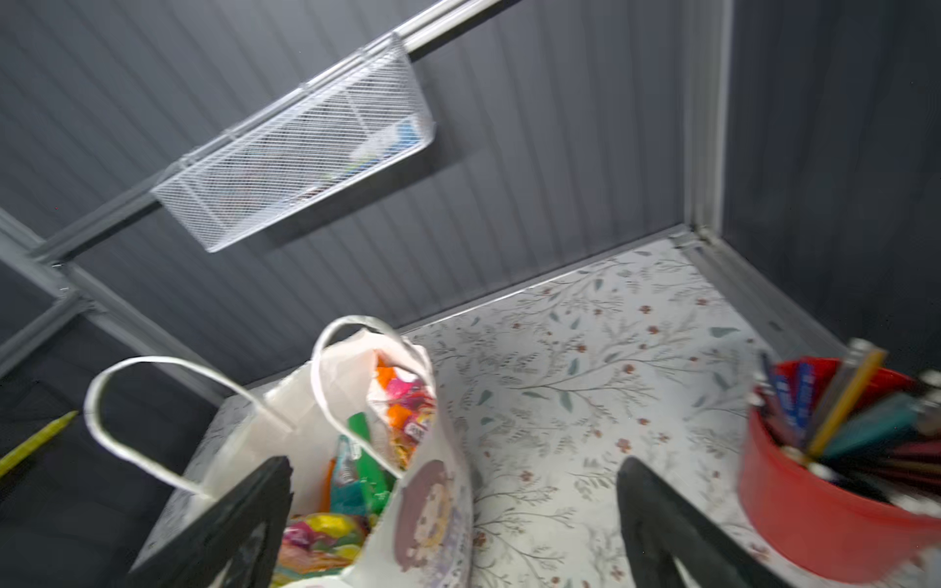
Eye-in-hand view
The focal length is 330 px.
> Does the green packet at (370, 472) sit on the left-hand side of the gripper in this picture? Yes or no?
Yes.
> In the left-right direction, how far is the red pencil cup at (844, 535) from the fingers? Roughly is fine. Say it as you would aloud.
Right by two hundred seventy-six millimetres.
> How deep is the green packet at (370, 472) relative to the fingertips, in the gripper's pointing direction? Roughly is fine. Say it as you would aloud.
One hundred fifty millimetres.
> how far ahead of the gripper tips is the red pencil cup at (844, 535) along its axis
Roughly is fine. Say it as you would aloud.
Sixty-eight millimetres.
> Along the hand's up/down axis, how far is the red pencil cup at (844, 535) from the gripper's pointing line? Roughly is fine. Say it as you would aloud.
Down by one hundred sixty-one millimetres.
